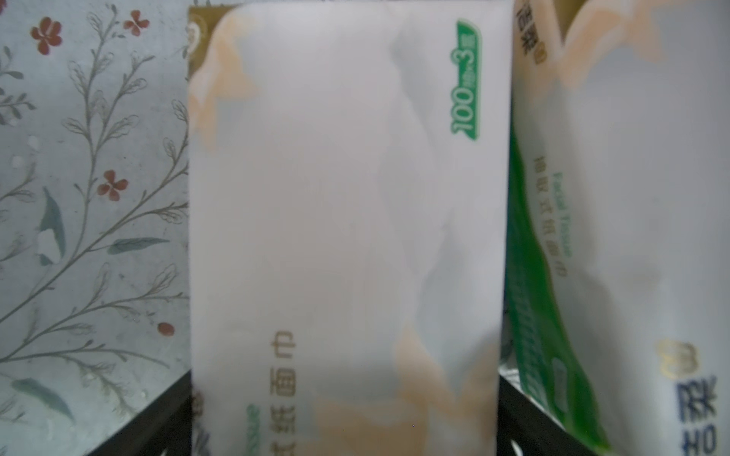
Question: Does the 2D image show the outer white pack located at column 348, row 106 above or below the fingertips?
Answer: Above.

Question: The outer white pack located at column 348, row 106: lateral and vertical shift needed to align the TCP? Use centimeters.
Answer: Right: 0.0 cm, up: 8.4 cm.

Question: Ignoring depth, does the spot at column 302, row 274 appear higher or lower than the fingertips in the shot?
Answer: Higher.

